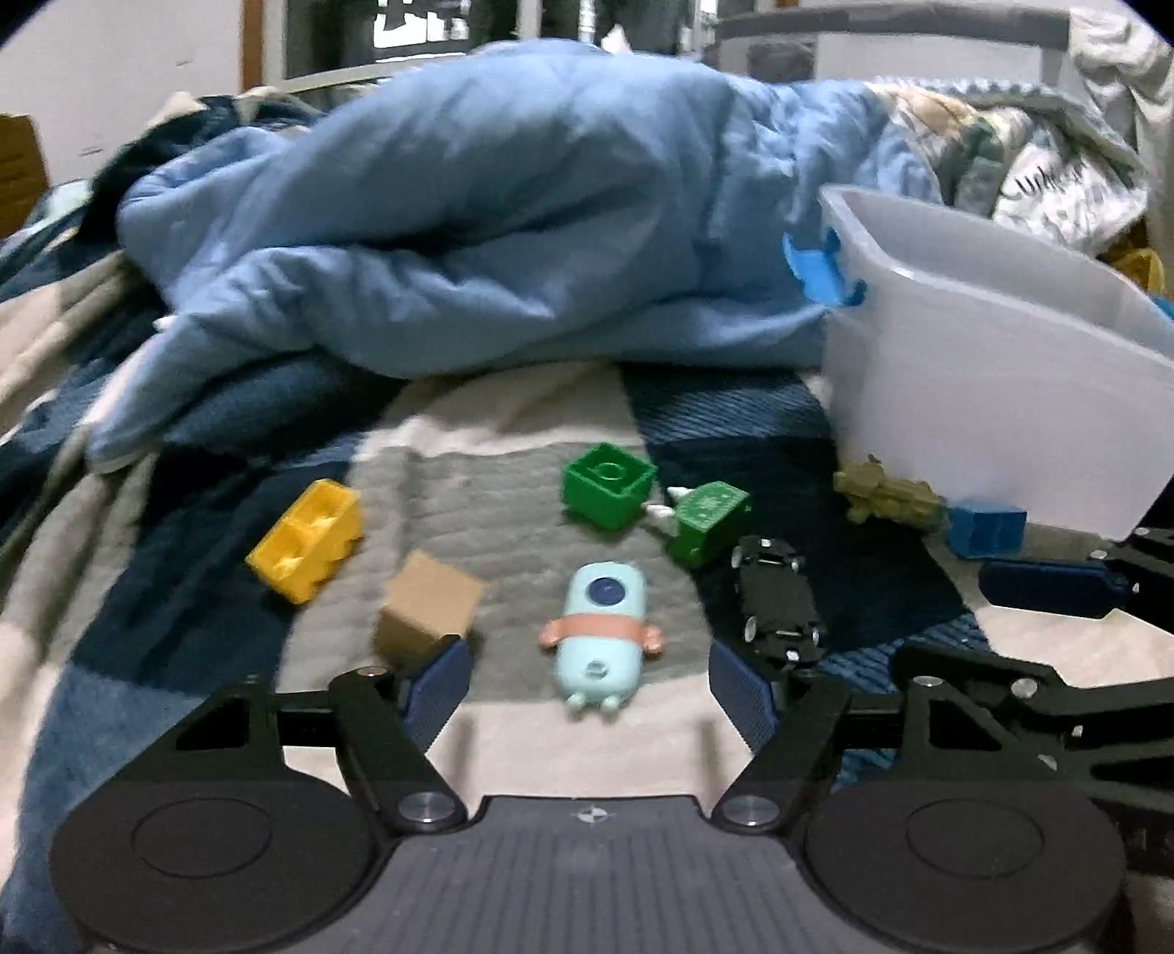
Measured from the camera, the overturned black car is 19.0 cm away.
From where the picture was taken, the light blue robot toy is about 18.7 cm away.
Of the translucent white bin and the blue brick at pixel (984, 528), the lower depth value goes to the translucent white bin.
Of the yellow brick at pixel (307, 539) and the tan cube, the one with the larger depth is the yellow brick.
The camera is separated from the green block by 21.6 cm.
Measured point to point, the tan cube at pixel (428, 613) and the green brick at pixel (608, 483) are 10.2 cm apart.
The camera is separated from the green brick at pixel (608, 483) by 24.0 cm.
